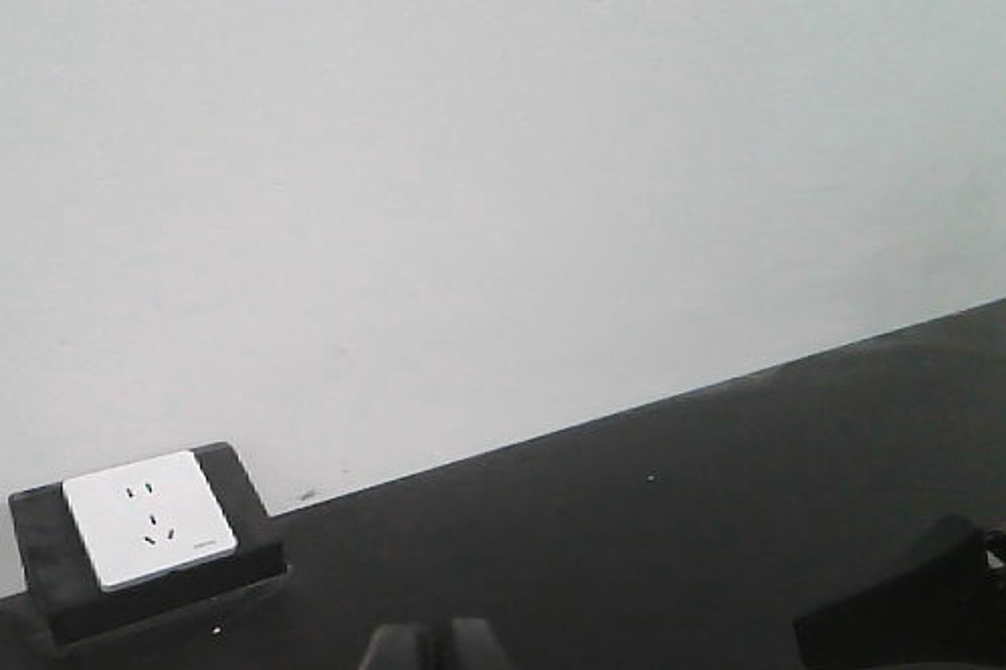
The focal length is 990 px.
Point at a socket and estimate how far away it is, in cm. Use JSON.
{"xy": [150, 515], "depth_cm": 62.8}
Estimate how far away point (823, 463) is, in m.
0.744
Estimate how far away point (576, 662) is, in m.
0.527
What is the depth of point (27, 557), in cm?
60.3
